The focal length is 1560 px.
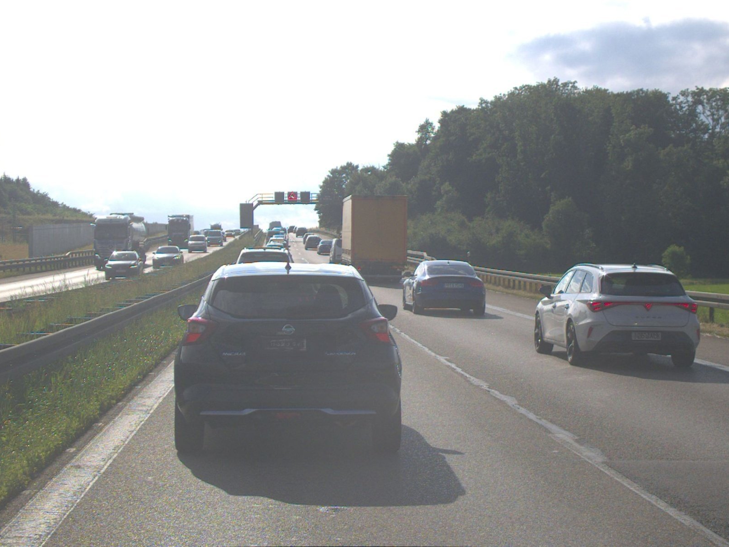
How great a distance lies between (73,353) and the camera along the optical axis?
16.3 meters

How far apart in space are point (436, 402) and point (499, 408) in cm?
79

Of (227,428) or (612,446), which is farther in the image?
(612,446)

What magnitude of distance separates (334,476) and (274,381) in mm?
919

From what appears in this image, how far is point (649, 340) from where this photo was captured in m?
21.3

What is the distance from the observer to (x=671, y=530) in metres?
8.87

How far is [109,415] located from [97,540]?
6179 mm

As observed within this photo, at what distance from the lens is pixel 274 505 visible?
31.7ft

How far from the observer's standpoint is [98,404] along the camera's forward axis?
14.0m

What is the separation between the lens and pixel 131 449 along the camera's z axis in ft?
40.1

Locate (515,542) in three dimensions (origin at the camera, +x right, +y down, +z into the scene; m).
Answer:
(0.82, 1.45, 8.50)

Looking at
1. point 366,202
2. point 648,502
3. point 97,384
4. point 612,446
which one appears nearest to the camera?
point 648,502

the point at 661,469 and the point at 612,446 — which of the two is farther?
the point at 612,446

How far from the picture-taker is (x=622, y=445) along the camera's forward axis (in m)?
12.9

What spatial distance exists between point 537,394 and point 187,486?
25.5ft

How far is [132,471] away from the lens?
11100 millimetres

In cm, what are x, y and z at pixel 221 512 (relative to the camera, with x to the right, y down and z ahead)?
(-86, 142, 936)

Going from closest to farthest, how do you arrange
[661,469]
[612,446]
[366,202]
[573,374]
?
[661,469] → [612,446] → [573,374] → [366,202]

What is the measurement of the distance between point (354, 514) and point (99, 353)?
29.3 feet

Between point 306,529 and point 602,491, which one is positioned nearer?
point 306,529

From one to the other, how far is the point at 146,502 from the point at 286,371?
6.48 ft

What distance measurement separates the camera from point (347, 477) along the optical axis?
11.0m

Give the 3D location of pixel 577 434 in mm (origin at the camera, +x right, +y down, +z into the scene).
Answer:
(1852, 1385, 13591)
